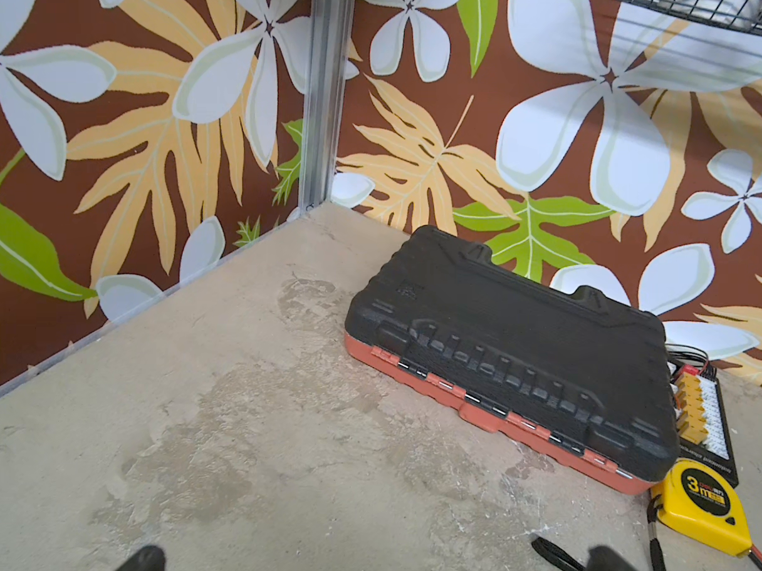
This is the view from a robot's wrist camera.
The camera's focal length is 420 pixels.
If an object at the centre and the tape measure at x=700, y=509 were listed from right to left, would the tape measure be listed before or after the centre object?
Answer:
before
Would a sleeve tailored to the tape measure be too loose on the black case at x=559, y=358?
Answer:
no
